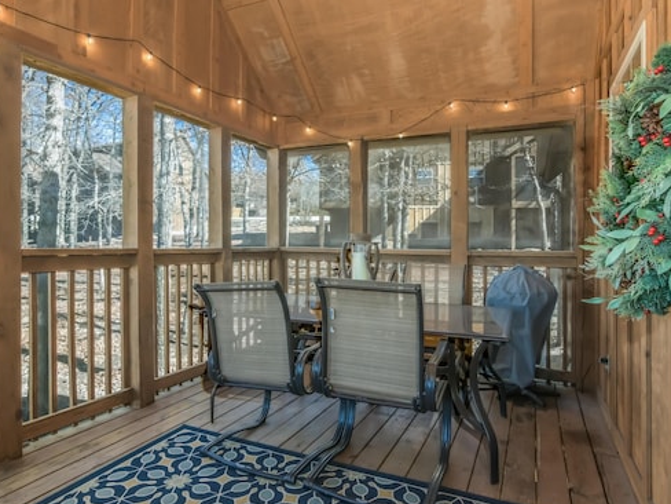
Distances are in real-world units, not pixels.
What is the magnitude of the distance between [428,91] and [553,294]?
88.2 inches

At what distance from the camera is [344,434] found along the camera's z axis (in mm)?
2546

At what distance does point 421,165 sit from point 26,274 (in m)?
3.45

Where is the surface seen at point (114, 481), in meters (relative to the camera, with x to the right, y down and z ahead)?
(-1.15, 1.19, 2.23)

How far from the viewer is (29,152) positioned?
8.89ft

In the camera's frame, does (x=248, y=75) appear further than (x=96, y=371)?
Yes

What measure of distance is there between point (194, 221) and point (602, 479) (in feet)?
11.8

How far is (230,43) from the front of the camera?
163 inches

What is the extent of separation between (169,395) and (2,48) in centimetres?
265

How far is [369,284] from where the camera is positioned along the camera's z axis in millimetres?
2023

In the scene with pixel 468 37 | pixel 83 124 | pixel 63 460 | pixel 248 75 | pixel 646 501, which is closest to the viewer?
pixel 646 501

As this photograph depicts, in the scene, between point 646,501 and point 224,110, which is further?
point 224,110

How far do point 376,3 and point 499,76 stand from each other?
1317 millimetres

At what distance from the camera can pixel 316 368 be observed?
2331mm

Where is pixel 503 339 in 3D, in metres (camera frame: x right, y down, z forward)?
(0.85, 0.44, 2.15)

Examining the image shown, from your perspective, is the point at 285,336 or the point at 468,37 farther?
the point at 468,37

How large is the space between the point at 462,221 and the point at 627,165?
2.35 m

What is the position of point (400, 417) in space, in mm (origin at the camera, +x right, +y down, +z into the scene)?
(468, 1190, 3092)

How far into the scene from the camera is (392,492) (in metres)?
2.17

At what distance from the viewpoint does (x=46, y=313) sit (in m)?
2.85

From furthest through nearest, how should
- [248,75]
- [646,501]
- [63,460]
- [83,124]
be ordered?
[248,75]
[83,124]
[63,460]
[646,501]

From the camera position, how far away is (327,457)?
2379mm

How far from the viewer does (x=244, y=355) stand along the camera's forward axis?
2501 mm
